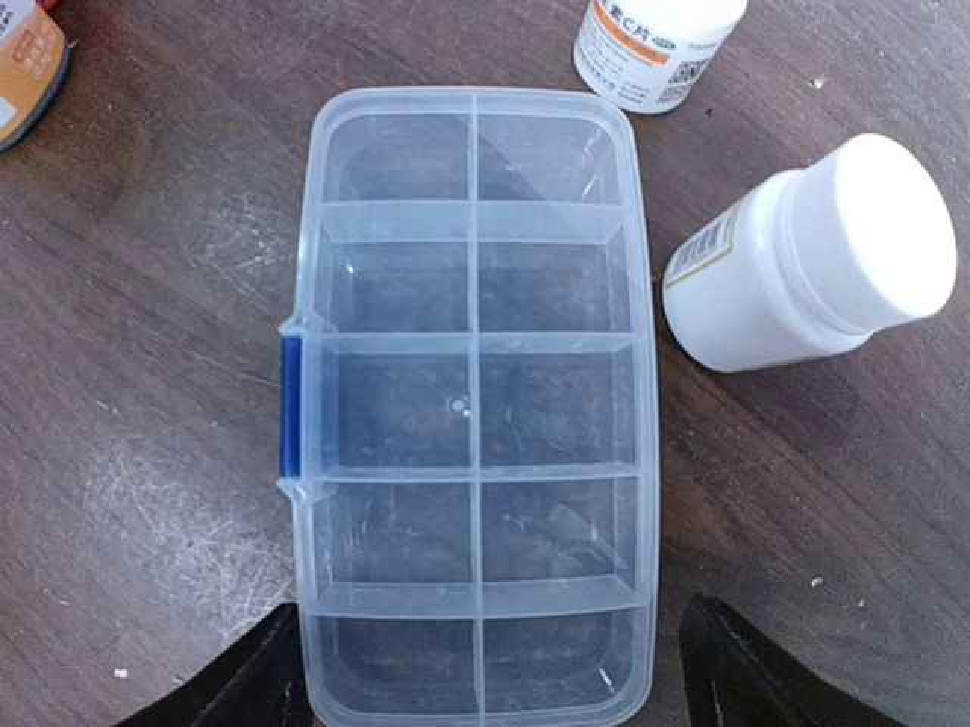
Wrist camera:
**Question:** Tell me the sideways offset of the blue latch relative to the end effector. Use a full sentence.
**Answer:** Taken left-right from the claw, the blue latch is located 3.7 cm to the left.

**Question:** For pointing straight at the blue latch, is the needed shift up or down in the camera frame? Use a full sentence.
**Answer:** Going by the hand-eye camera, the hand must shift toward the blue latch up.

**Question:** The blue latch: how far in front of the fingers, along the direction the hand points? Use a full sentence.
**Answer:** For the fingertips to be even with the blue latch, the arm must advance 1.1 cm.

